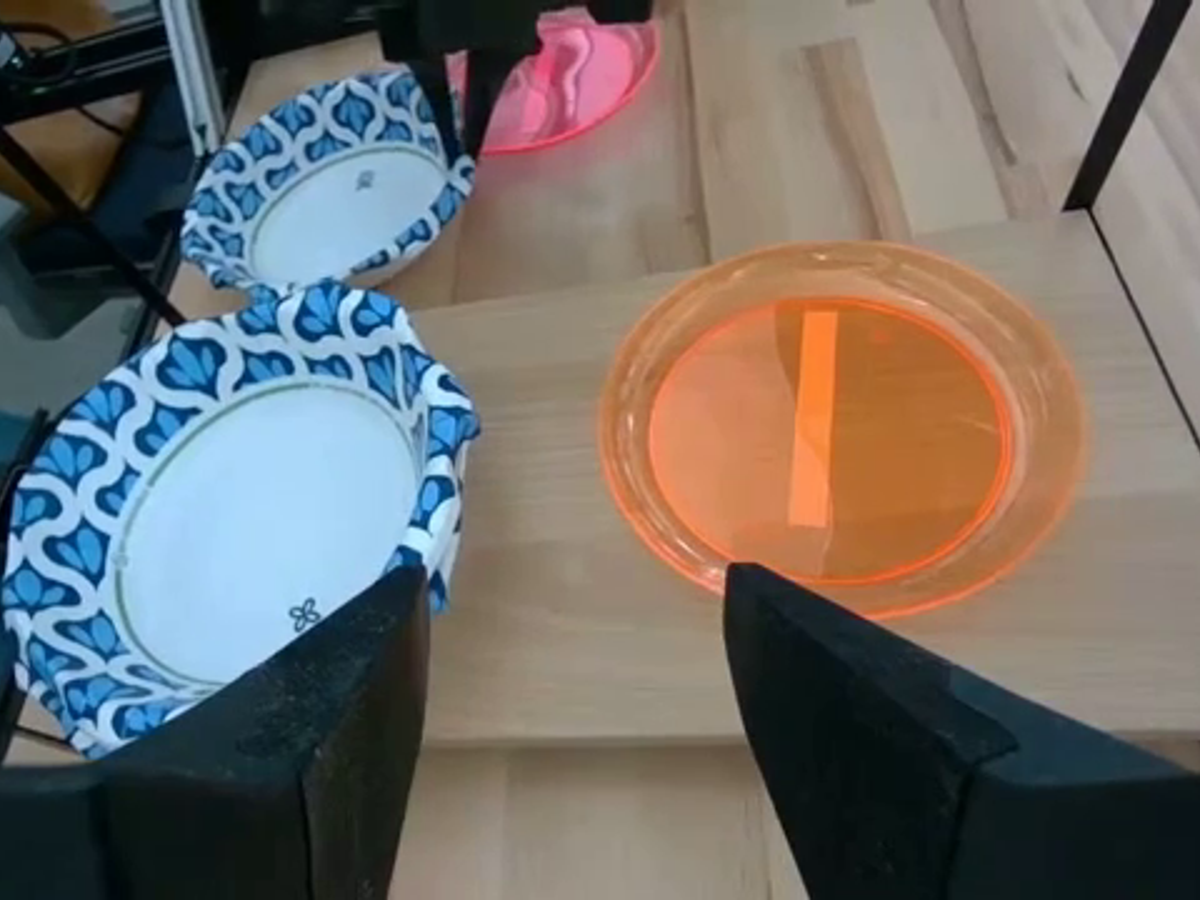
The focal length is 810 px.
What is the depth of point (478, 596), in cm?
29.9
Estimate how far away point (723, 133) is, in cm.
45.4
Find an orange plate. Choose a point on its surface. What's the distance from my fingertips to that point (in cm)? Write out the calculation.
Where the fingertips would meet: at (585, 592), depth ≈ 10.9 cm
Orange plate: at (846, 438), depth ≈ 28.5 cm
Forward = object depth - fingertip depth = 28.5 - 10.9 = 17.6 cm
Right of the fingertips ≈ 10.9 cm
Down from the fingertips ≈ -2.4 cm
Straight-line distance = √(forward² + right² + down²) = √(17.6² + 10.9² + (-2.4)²) = 20.8 cm
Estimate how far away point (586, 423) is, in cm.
32.4
